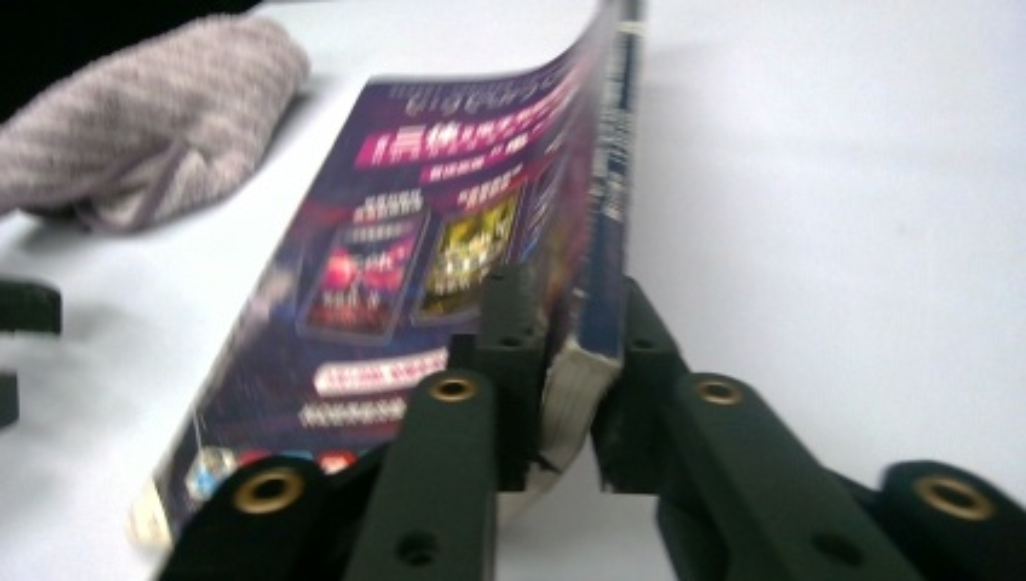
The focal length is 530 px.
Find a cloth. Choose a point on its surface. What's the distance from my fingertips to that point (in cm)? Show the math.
Where the fingertips would meet: pixel (553, 321), depth ≈ 11.2 cm
Cloth: pixel (134, 144), depth ≈ 29.1 cm
Forward = object depth − fingertip depth = 29.1 − 11.2 = 17.9 cm
Right of the fingertips ≈ -21.9 cm
Down from the fingertips ≈ -8.8 cm
Straight-line distance = √(forward² + right² + down²) = √(17.9² + (-21.9)² + (-8.8)²) = 29.6 cm
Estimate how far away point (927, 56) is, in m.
0.24
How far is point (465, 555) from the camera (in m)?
0.05
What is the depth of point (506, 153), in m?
0.24
